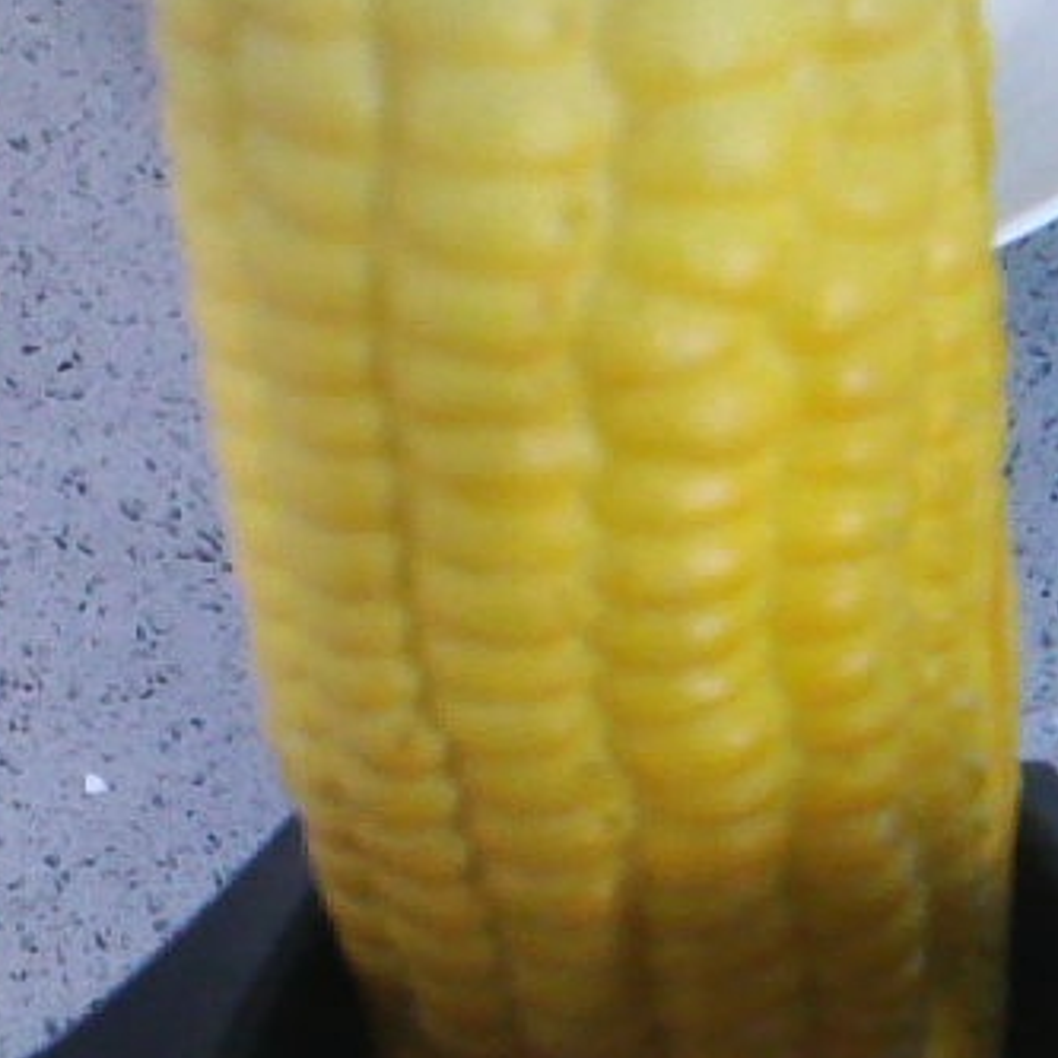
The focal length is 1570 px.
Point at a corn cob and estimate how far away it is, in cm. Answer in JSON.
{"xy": [605, 522], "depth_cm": 7.9}
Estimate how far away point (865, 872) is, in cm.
9.1
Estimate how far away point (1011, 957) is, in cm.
9.7
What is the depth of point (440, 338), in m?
0.075
